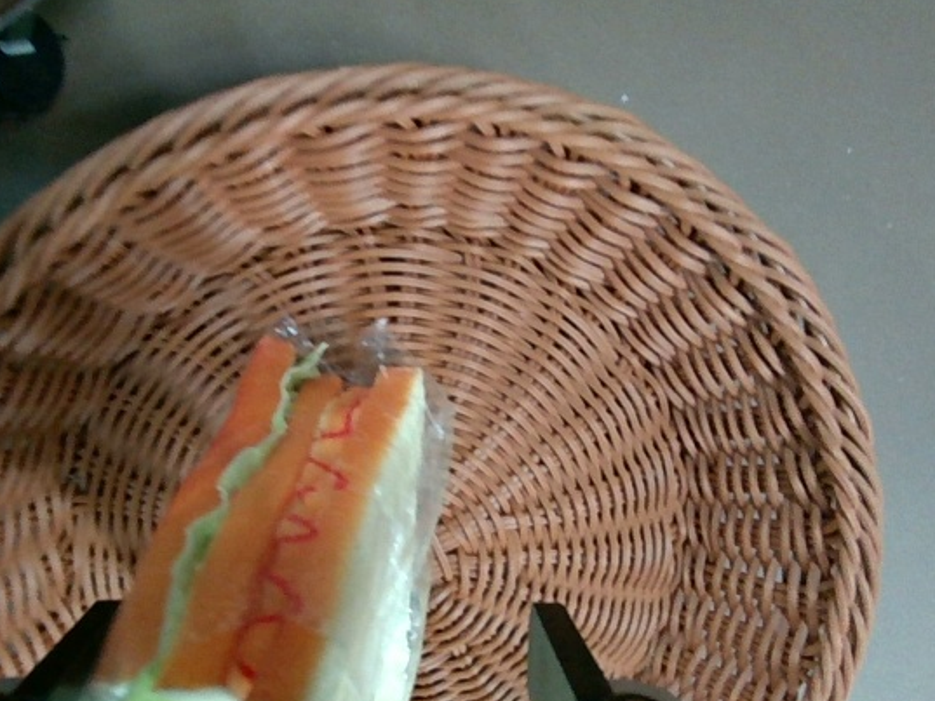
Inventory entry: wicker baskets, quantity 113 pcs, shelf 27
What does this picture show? A sandwich in clear plastic wrap is seen above a round brown wicker basket, with dark gripper fingers at the bottom edge.
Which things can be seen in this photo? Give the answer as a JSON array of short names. ["wicker basket", "wrapped sandwich", "black gripper fingers", "grey surface", "dark object in the corner"]
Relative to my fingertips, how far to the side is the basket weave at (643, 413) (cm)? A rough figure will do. right: 10
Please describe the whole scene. A round, brown woven basket sits on a plain grey surface and fills most of the view. A long orange-brown sandwich roll with a green leafy layer and a red squiggle, wrapped in clear plastic, is over the left part of the basket. Dark gripper fingers show at the bottom, and part of a dark object is in the top left corner.
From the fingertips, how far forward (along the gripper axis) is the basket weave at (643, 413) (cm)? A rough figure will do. 8
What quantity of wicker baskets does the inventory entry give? 113 pcs
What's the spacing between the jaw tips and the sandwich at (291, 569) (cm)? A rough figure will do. 4
